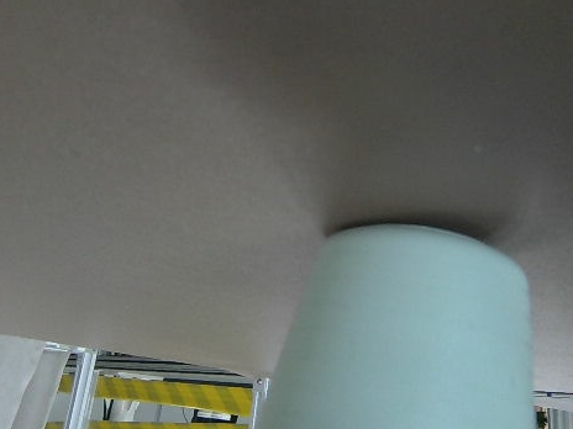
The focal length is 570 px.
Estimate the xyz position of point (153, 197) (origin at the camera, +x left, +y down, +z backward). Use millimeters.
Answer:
(34, -4, -151)

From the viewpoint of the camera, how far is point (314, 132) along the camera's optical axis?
10.6cm

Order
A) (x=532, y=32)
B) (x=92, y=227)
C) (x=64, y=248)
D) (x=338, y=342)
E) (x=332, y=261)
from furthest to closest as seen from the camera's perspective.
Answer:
1. (x=64, y=248)
2. (x=92, y=227)
3. (x=332, y=261)
4. (x=338, y=342)
5. (x=532, y=32)

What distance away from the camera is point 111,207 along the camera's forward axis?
164 millimetres

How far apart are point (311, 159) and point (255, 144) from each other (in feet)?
0.040

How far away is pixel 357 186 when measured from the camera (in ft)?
0.420

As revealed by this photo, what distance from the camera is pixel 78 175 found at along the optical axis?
0.467 feet

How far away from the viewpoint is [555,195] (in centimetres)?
12.1

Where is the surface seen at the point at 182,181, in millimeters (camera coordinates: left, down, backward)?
(25, -8, -138)

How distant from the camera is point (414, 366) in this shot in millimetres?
110

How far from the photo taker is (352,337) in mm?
115

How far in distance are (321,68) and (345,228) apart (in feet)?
0.254

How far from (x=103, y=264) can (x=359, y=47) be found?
0.186m

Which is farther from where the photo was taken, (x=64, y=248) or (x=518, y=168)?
(x=64, y=248)

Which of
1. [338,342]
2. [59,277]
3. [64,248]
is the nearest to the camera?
[338,342]

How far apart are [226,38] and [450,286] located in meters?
0.073

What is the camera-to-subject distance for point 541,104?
0.088 m

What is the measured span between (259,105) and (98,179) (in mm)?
61

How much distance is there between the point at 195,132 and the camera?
11.2cm

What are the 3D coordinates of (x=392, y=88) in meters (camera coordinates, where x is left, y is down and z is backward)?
(-0.016, -0.020, -0.089)

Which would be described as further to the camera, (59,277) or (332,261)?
(59,277)
